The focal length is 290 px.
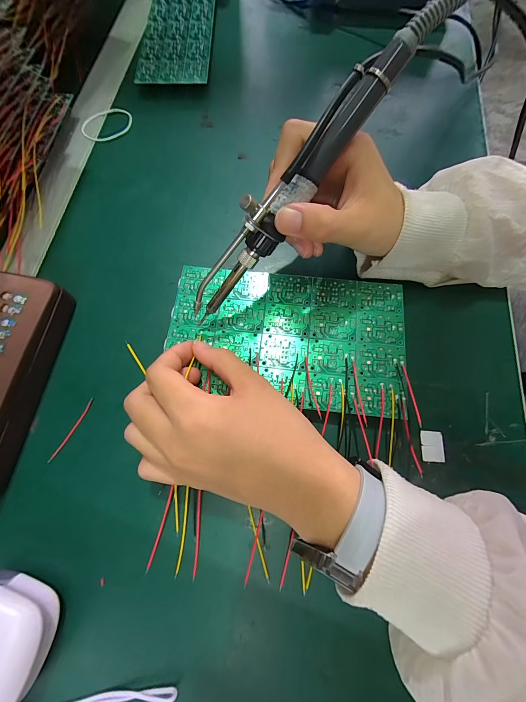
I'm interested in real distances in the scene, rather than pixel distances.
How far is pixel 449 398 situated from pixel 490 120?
164.8cm

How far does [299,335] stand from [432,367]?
107 millimetres

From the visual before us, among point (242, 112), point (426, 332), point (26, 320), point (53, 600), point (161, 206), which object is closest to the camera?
point (53, 600)

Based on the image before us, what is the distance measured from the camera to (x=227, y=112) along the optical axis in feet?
0.983

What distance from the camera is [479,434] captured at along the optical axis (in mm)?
206

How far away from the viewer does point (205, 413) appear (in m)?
0.146

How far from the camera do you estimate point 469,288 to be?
0.769ft

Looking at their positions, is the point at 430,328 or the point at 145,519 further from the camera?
the point at 430,328

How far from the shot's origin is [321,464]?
15.2 centimetres

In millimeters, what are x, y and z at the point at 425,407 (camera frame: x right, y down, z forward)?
(119, 40, 211)

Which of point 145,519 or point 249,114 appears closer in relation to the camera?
point 145,519

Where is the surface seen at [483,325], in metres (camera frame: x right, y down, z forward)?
(0.181, -0.021, 0.233)

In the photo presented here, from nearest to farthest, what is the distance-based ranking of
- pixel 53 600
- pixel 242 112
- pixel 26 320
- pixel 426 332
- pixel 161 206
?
pixel 53 600
pixel 26 320
pixel 426 332
pixel 161 206
pixel 242 112

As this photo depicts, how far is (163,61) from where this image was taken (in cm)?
29.9

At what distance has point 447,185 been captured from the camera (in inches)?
8.24

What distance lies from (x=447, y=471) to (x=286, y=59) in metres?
0.465

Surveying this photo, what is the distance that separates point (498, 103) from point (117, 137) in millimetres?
1728

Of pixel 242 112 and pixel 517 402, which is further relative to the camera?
pixel 242 112

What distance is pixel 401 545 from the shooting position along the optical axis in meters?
0.137

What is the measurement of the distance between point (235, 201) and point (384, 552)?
0.282 metres

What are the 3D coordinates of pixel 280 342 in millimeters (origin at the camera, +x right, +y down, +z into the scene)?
(13, -7, 213)

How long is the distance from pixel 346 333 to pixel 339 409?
5.6cm

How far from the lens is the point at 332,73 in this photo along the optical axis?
31.4 centimetres
